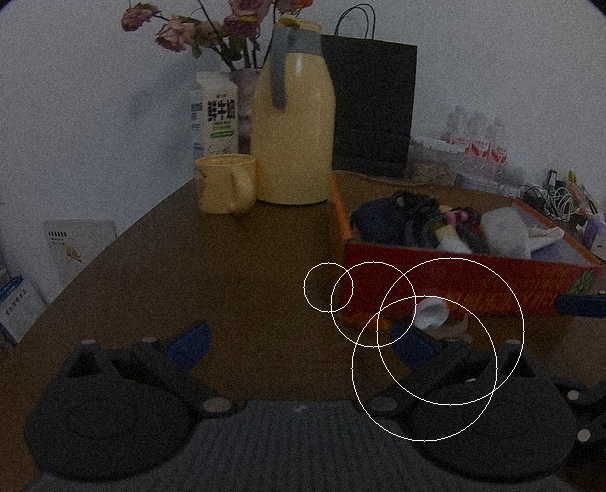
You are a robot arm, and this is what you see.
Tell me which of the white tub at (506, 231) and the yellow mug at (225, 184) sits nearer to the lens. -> white tub
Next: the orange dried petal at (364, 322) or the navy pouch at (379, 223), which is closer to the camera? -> orange dried petal
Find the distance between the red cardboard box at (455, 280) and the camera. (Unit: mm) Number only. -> 198
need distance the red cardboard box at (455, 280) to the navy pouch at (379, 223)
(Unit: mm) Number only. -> 102
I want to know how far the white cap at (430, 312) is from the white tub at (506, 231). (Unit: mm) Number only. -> 106
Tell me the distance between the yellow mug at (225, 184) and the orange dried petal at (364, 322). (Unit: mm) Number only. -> 277
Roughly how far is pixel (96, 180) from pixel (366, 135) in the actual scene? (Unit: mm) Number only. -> 794
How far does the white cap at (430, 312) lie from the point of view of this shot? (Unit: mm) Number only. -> 207
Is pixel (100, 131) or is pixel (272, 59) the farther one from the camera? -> pixel (100, 131)
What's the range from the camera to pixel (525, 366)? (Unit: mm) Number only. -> 65
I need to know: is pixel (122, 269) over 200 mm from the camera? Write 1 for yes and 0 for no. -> 1
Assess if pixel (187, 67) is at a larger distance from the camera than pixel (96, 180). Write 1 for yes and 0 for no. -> 0
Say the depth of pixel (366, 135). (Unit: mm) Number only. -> 527
